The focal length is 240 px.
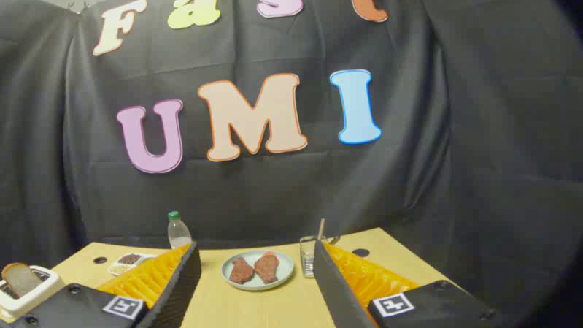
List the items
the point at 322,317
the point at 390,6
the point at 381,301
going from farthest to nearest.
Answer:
1. the point at 390,6
2. the point at 322,317
3. the point at 381,301

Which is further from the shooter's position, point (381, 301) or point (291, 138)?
point (291, 138)

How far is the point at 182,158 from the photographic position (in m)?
0.792

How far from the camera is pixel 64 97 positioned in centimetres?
65.2

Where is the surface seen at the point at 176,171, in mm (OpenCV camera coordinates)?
(-413, 34, 798)

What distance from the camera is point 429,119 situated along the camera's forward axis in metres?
0.807

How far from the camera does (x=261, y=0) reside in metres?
0.709

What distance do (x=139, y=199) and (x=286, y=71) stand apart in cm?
78.9

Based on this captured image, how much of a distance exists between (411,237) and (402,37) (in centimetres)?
94.0

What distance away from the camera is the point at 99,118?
28.30 inches

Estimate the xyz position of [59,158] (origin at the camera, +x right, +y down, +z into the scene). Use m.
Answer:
(-0.983, -0.010, 0.662)

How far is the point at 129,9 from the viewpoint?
0.645 metres

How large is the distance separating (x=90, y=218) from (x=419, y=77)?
1.512 m

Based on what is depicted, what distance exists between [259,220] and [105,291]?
0.812 m

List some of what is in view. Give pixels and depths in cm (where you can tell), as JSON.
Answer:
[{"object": "small white dish", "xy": [130, 261], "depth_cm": 59.3}, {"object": "white toaster", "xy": [25, 294]}, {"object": "pale wooden table", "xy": [235, 320], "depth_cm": 40.2}, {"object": "round grey-green plate", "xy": [257, 270], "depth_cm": 59.9}, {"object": "green cap", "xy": [174, 216], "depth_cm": 56.1}, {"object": "clear glass", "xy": [308, 256]}]

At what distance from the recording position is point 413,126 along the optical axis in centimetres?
79.6

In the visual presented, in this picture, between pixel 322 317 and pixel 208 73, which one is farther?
pixel 208 73

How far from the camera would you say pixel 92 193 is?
756 mm
